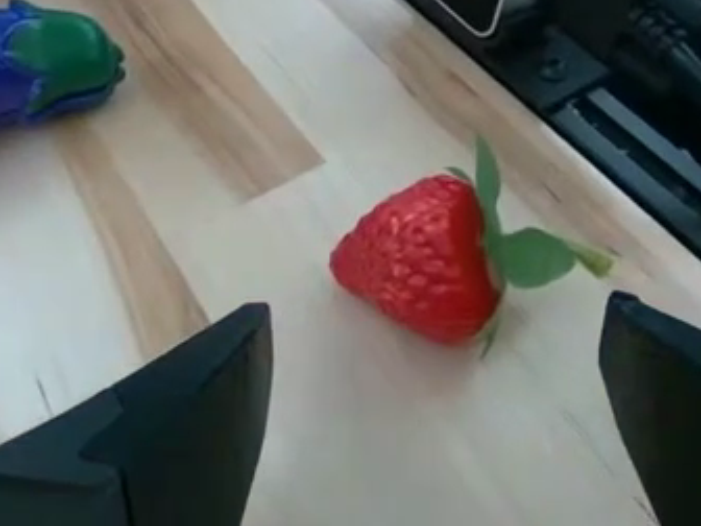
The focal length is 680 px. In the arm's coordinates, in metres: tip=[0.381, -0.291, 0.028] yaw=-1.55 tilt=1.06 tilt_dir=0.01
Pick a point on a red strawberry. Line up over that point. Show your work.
Red strawberry: at (422, 255)
Spot straight below the gripper: (418, 416)
Offset right in the image ≈ 0.000 m
Offset up in the image ≈ 0.021 m
Image right, in the arm's axes = (cos(yaw), sin(yaw)) = (cos(-1.55), sin(-1.55)) = (0.021, -1.000)
Image up, in the arm's axes = (-sin(yaw), cos(yaw)) = (1.000, 0.021)
Move = offset right * image right + offset up * image up = 0.000 * (0.021, -1.000) + 0.021 * (1.000, 0.021) = (0.021, 0.000) m
Target = tip + move = (0.381, -0.291) + (0.021, 0.000) = (0.402, -0.291) m
Distance to move = sqrt(0.021^2 + 0.000^2) = 0.021 m
Lined up before the move (within 0.02 m)? 0.021 >= 0.02, so no
